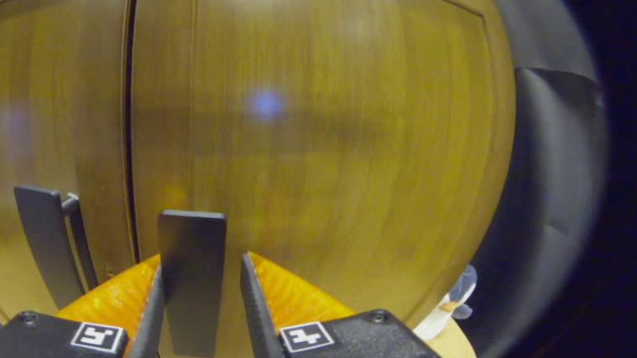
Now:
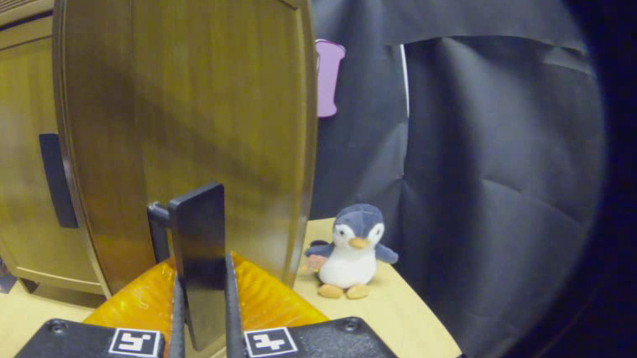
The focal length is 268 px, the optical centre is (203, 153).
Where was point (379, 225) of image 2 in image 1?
moved
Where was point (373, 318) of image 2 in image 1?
hidden
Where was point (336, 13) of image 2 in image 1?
hidden
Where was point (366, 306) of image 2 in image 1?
hidden
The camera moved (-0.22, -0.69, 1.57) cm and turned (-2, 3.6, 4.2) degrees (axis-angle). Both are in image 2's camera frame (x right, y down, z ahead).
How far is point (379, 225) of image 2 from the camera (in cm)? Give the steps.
Match in image 1: it moved, so can't triangulate
Depth ~ 31.9 cm
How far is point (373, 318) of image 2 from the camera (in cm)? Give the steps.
Match in image 1: hidden, so can't triangulate
Depth ~ 27.5 cm
